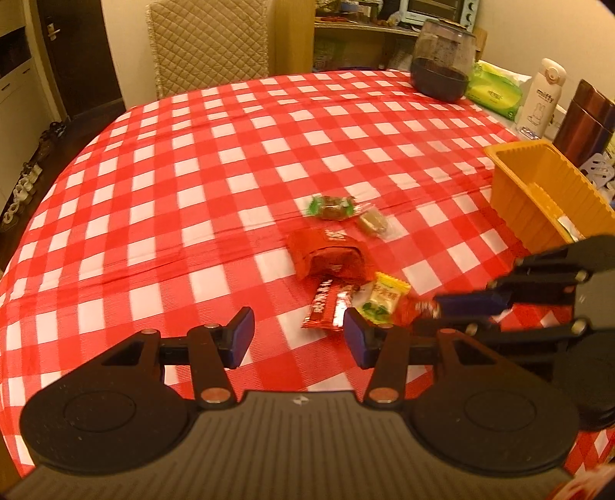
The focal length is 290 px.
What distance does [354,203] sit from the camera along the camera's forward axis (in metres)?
0.272

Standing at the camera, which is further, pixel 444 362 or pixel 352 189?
pixel 352 189

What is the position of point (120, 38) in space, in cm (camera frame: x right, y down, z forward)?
(-74.3, -84.7, 78.2)

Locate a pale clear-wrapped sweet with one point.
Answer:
(373,223)

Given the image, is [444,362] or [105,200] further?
[105,200]

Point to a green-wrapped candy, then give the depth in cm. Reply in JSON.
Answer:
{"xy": [333, 206], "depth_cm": 25.0}

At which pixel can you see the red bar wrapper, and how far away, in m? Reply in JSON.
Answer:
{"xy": [327, 308], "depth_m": 0.194}

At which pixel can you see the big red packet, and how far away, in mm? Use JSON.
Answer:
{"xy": [327, 256], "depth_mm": 205}

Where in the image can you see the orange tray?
(538,200)

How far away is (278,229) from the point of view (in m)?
0.250

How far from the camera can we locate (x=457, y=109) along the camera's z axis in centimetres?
44.8

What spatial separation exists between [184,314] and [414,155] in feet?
1.033

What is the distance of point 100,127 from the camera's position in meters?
1.865

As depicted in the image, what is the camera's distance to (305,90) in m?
0.447

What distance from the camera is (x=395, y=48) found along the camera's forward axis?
3.526 feet

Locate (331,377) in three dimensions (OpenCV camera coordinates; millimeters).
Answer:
(22, 89, 175)

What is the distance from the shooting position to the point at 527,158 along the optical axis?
282mm

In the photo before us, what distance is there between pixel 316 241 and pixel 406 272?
8.2cm

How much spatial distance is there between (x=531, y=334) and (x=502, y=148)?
0.240 m

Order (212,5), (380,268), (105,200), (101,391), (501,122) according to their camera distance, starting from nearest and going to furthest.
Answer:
(101,391), (380,268), (105,200), (501,122), (212,5)

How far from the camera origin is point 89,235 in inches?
9.44

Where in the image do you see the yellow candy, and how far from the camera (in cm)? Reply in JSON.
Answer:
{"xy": [383, 298], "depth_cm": 20.0}

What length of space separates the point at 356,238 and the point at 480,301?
122 millimetres
